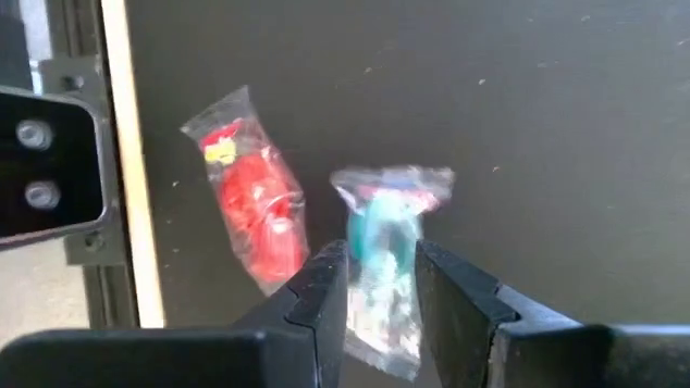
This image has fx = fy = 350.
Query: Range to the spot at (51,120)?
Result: The picture puts the spot at (51,120) at a depth of 11.1 centimeters.
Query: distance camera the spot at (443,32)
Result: The estimated depth of the spot at (443,32) from the camera is 12.0 centimeters.
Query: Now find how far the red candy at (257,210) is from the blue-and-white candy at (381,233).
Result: The Euclidean distance from the blue-and-white candy at (381,233) to the red candy at (257,210) measures 4.4 centimeters.
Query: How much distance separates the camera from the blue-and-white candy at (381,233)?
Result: The range from the camera to the blue-and-white candy at (381,233) is 11.8 centimeters.
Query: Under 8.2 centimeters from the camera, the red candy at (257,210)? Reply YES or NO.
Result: NO.
